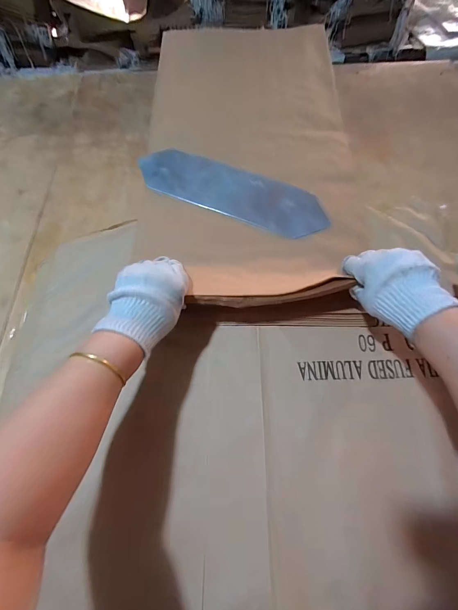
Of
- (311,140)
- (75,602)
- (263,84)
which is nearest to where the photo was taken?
(75,602)

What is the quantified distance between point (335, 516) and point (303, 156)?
21.08 inches

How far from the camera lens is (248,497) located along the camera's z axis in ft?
1.21

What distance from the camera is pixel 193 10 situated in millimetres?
1464

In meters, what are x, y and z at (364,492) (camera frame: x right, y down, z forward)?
(0.170, 0.236, 0.374)

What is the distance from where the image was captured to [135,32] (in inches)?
58.47

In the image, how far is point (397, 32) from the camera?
1639 mm

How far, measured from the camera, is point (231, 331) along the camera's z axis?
446 mm

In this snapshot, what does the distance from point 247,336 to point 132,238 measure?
0.25 meters

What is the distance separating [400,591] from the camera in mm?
329

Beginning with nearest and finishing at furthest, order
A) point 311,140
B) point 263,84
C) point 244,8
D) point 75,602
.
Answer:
point 75,602
point 311,140
point 263,84
point 244,8

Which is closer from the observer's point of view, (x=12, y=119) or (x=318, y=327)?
(x=318, y=327)

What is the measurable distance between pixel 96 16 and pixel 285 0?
36.45 inches

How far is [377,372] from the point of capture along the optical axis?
0.43 metres

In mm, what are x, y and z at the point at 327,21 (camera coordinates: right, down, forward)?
(511, -1480, 1552)

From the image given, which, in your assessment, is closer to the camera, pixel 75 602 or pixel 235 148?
pixel 75 602

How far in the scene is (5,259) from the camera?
0.50m

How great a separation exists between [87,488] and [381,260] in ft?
1.49

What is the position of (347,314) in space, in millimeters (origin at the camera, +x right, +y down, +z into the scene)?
(175, 14, 441)

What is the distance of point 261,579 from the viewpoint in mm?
330

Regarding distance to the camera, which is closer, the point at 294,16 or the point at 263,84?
the point at 263,84

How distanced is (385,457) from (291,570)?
174mm

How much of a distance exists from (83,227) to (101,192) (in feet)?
0.27
